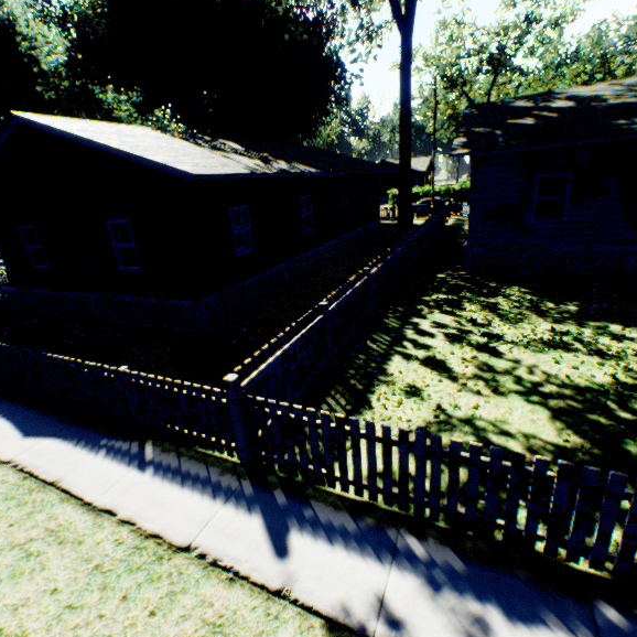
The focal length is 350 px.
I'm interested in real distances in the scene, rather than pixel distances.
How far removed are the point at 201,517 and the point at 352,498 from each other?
6.46ft

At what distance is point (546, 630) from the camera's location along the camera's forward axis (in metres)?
3.24

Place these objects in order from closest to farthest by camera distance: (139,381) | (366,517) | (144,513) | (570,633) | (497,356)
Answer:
(570,633) → (366,517) → (144,513) → (139,381) → (497,356)

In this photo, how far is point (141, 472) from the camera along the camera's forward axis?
541cm

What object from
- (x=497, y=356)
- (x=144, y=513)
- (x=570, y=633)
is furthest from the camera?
(x=497, y=356)

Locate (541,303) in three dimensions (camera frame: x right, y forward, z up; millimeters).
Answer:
(6728, 10784, 465)

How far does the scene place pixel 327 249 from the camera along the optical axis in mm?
18862

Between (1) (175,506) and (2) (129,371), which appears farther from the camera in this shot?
(2) (129,371)

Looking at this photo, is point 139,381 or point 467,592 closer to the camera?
point 467,592

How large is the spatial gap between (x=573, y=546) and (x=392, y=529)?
181 cm

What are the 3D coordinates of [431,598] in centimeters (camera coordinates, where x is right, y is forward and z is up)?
(110, 353, -273)

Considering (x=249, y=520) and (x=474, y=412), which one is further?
(x=474, y=412)

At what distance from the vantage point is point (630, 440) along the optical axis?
539 cm

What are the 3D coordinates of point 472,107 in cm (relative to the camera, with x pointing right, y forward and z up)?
(699, 1596, 962)

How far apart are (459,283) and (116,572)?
12.7 m

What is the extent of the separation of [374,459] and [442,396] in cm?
294

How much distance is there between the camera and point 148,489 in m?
5.07

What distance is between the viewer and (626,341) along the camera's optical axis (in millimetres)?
8030

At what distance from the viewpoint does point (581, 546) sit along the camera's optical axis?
3.67 meters

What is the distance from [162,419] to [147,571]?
96.9 inches

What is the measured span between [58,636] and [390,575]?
3.31 metres

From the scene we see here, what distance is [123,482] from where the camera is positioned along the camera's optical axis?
524 cm

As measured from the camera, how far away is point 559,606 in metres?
3.40
